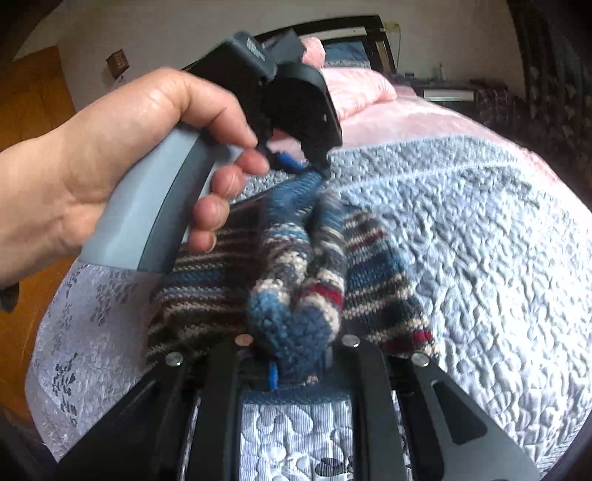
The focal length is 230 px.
> Work out whether pixel <224, 173> or pixel <279, 120> is the more distant one. Return JSON.
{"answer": "pixel <279, 120>"}
> How far off is pixel <214, 194> from whoever took this picture? (Unit: centimetres) Return JSON.
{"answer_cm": 12.0}
> is pixel <406, 145> nearer to camera compared to pixel <489, 219>
Return JSON.
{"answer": false}
> Determine whether pixel <194, 366> is located at a distance greater than 3 cm from the camera. Return JSON.
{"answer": true}
> Pixel <279, 120> from pixel <406, 145>, distance? (Unit: centimetres) Return JSON.
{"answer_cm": 39.3}
> Work out how far pixel <176, 97> is from the camera's viewpoint. (Unit: centimetres) Return JSON.
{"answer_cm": 8.1}
> How far is pixel <194, 366> to pixel <224, 173>? (Unit: centimetres) Return JSON.
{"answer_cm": 10.2}
